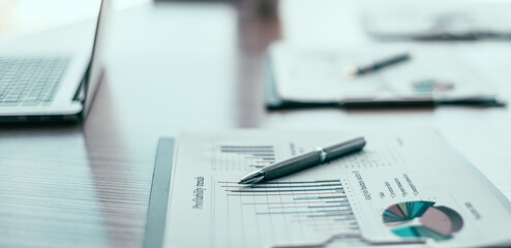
* **which farther the pen located at <304, 161> vs the blurred document in background located at <380, 83>:** blurred document in background
* **the blurred document in background located at <380, 83> → the pen located at <304, 161> length (inches):** 10
* **the pen located at <304, 161> actual length (inches):** 5
* **length estimate for the blurred document in background located at <380, 83> (inches):** 11
